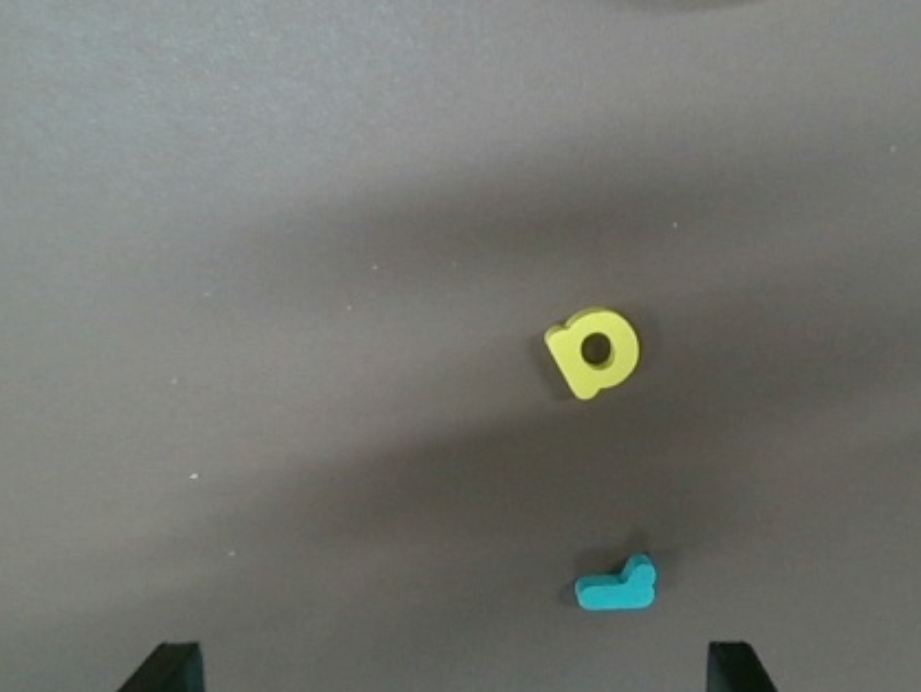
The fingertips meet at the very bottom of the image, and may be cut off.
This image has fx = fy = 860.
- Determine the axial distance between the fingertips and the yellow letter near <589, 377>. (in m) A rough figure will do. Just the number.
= 0.10
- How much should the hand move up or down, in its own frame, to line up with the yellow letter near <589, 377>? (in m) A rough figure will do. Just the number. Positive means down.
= -0.04
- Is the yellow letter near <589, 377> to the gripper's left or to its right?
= right
